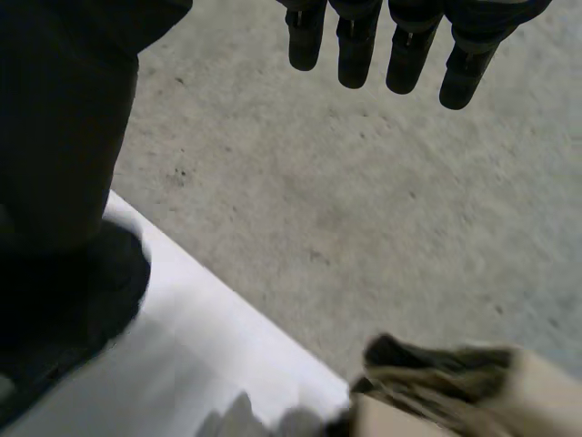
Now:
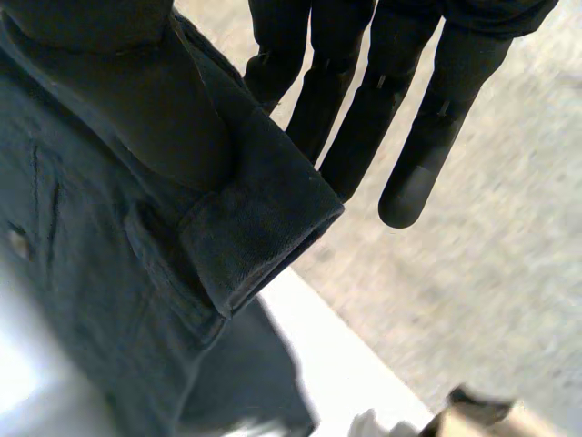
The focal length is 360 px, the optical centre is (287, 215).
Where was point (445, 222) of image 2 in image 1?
[345, 113]
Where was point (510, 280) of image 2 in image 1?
[431, 187]
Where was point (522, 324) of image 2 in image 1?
[446, 244]
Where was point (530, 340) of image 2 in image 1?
[456, 263]
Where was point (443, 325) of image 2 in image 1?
[350, 259]
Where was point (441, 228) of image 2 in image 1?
[340, 123]
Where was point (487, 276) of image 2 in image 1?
[403, 184]
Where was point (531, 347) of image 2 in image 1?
[457, 272]
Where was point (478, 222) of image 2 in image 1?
[389, 109]
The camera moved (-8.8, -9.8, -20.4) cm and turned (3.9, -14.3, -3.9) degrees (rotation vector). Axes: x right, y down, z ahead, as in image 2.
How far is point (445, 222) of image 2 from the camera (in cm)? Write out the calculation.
In image 1: (345, 113)
Lens distortion: small
Corrected for the turn = (345, 113) rotated by (-3.9, 14.3, 3.9) degrees = (448, 140)
Parallax in y = 140 − 222 = -82 px
Pixels from centre = 140 − 215 = -75 px
Depth = (focal length × move down − pixels from centre × move ahead) ÷ parallax = (360 × (-9.8) − (-75) × (-20.4)) ÷ (-82) = (-3528 − 1530) ÷ (-82) = -5058 ÷ (-82) = 61.7 cm
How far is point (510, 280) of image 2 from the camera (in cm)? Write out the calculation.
In image 1: (431, 187)
Lens distortion: small
Corrected for the turn = (431, 187) rotated by (-3.9, 14.3, 3.9) degrees = (550, 224)
Parallax in y = 224 − 280 = -56 px
Pixels from centre = 224 − 215 = 9 px
Depth = (focal length × move down − pixels from centre × move ahead) ÷ parallax = (360 × (-9.8) − 9 × (-20.4)) ÷ (-56) = (-3528 − (-183.6)) ÷ (-56) = -3344.4 ÷ (-56) = 59.7 cm
